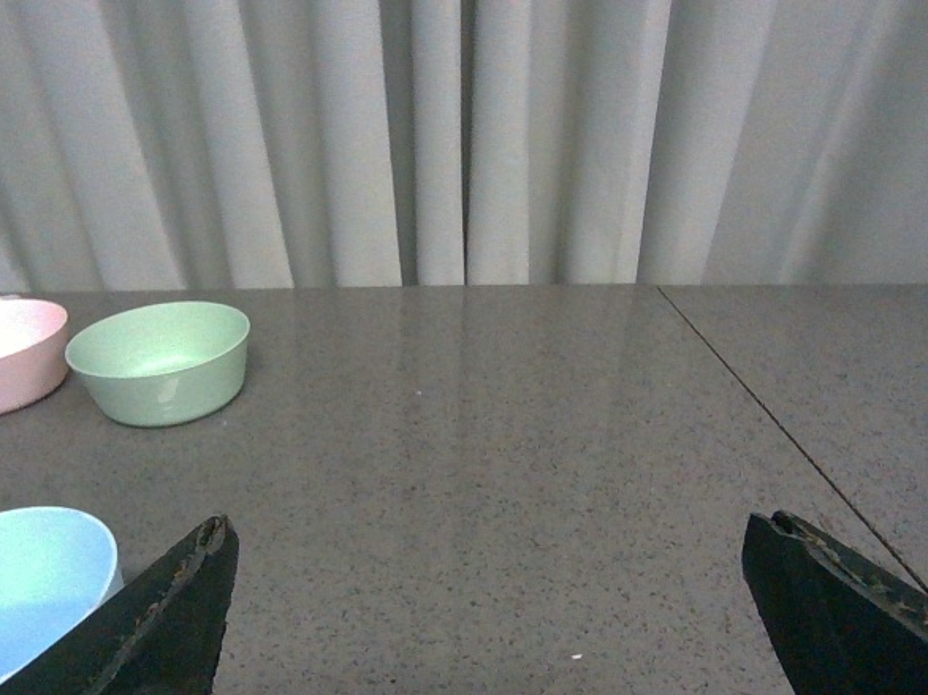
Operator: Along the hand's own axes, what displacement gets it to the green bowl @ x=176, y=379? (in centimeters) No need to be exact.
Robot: left 16 centimeters, down 12 centimeters, forward 26 centimeters
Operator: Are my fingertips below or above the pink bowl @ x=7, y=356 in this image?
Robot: below
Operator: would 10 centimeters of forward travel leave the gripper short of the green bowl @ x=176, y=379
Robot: yes
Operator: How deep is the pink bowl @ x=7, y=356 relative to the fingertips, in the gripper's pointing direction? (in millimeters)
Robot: around 281 millimeters
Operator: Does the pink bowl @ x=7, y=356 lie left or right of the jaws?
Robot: left
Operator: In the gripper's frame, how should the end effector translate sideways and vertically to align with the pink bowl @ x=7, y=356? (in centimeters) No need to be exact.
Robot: left 28 centimeters, down 11 centimeters
